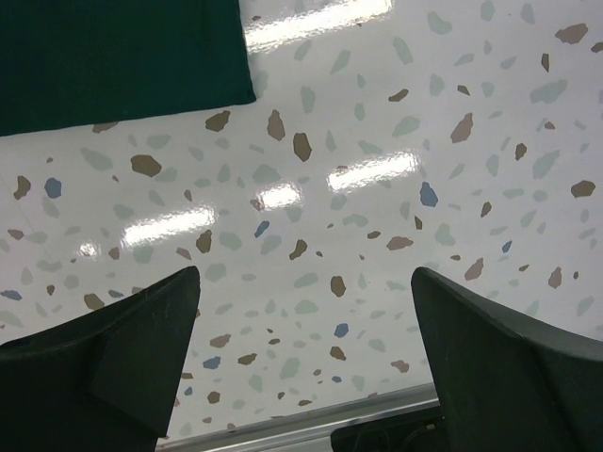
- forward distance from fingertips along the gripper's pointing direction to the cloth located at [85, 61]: 0.152 meters.
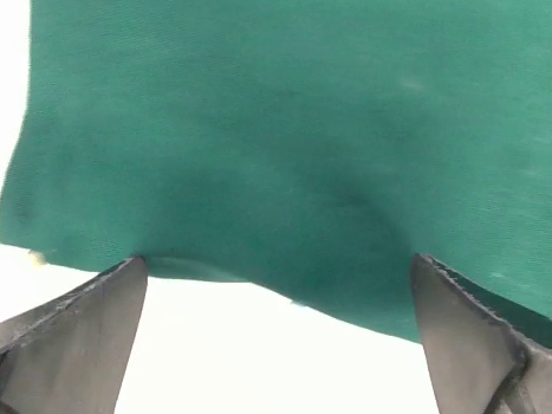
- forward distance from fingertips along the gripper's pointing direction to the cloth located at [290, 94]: 0.039 meters.
